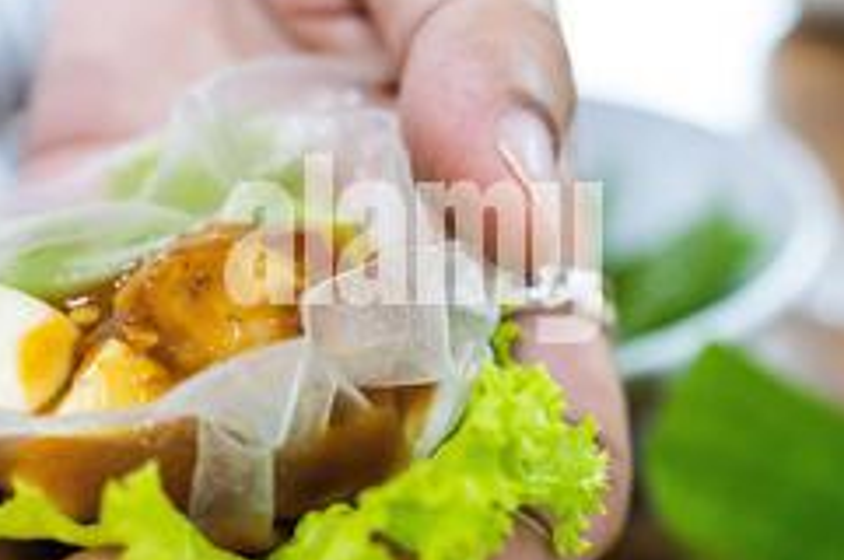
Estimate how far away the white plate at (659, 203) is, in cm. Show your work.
Edge pixels: (639, 108), (639, 379)
Physical size: about 7.5 cm
Apparent size = 379 - 108 = 271 px
Focal length: about 2010 px
Distance from the camera = focal length * physical size / apparent size = 2010 * 7.5 / 271 = 55.6 cm
